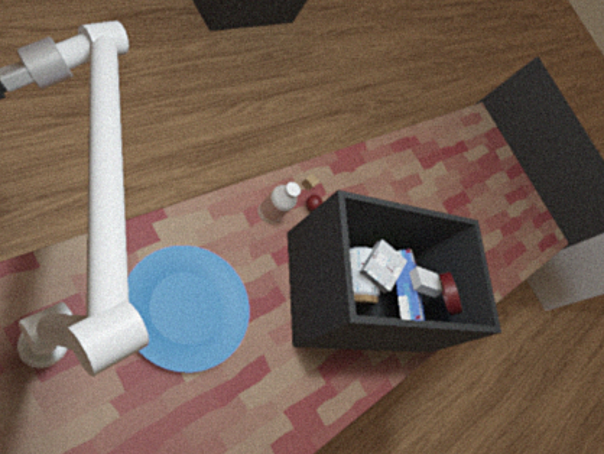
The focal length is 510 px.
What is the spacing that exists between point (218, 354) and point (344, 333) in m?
0.240

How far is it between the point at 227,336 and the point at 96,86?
1.634ft

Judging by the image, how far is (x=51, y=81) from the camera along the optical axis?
2.716 feet

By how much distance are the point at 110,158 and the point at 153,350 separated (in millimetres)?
393

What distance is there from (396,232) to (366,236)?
0.230 ft

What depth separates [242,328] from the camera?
994mm

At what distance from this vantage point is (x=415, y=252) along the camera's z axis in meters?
1.279

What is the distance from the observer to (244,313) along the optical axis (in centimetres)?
101.0

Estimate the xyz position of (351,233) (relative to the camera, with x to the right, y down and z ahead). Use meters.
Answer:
(0.114, 0.016, 1.144)

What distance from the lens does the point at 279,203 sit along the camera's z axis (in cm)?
106.4

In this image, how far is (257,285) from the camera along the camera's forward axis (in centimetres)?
106.3

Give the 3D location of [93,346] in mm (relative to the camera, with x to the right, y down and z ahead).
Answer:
(-196, 112, 480)

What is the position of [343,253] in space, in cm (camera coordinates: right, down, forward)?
(7.6, 5.0, 92.5)

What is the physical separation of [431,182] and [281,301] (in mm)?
639

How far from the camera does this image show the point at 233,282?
3.364 feet

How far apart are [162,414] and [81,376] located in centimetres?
14.9

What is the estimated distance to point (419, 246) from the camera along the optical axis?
1243mm

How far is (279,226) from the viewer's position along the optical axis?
114.8cm
